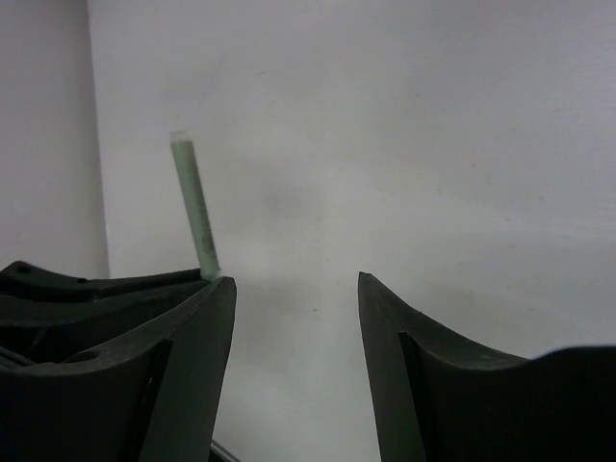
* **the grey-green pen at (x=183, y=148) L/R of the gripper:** Left.
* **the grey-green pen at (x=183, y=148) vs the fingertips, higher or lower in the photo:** Higher.
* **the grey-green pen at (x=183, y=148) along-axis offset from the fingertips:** 3 in.
